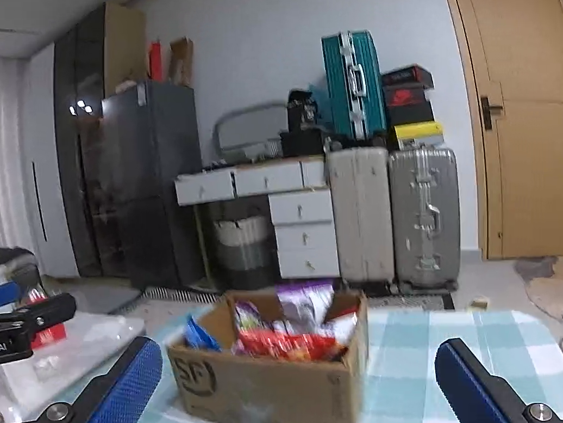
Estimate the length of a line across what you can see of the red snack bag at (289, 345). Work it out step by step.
Actual size: about 10.2 cm
Edge pixels: (239, 341), (337, 350)
Size in pixels = sqrt((337 - 239)^2 + (350 - 341)^2) = 98 px
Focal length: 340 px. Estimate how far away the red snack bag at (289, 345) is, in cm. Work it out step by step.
Distance = focal length * actual size / size in pixels = 340 * 10.2 / 98 = 35.4 cm
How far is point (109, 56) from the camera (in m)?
2.186
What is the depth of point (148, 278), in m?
2.475
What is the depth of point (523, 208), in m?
2.035
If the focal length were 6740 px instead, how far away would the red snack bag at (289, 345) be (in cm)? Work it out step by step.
Distance = focal length * actual size / size in pixels = 6740 * 10.2 / 98 = 701.5 cm
